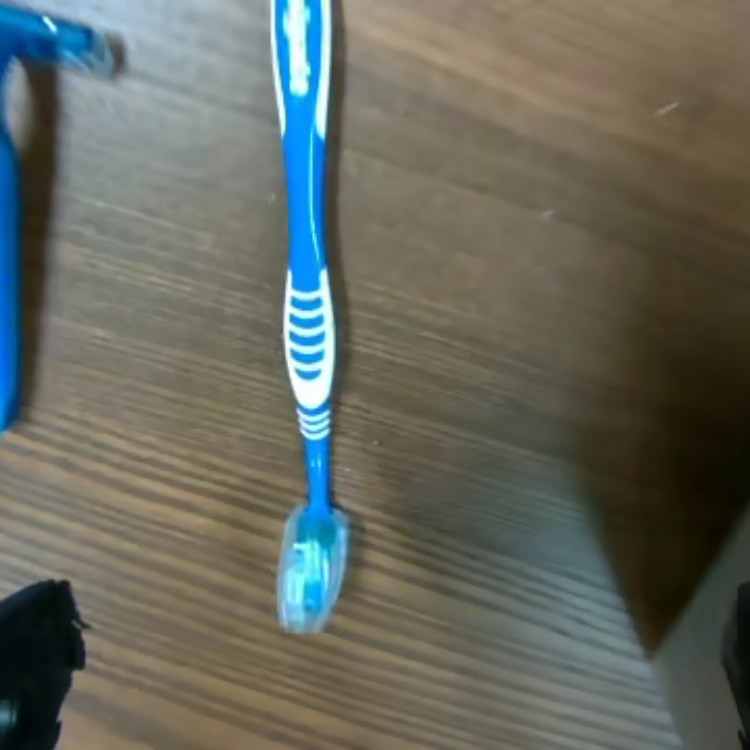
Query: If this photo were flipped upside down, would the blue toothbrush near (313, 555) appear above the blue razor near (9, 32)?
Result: Yes.
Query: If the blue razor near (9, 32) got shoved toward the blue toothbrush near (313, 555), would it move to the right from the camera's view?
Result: Yes.
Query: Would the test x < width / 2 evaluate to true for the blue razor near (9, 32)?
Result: Yes.
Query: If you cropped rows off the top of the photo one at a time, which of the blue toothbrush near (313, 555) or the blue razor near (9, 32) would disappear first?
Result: The blue razor.
